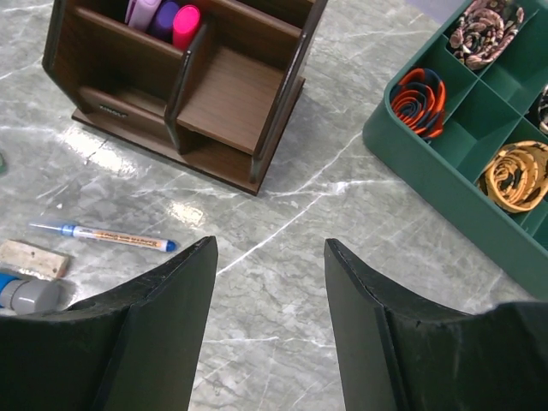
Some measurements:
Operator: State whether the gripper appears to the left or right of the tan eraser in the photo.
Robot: Right.
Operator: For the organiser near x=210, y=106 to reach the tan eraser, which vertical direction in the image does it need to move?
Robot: Down.
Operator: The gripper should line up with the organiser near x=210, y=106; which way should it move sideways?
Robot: Left.
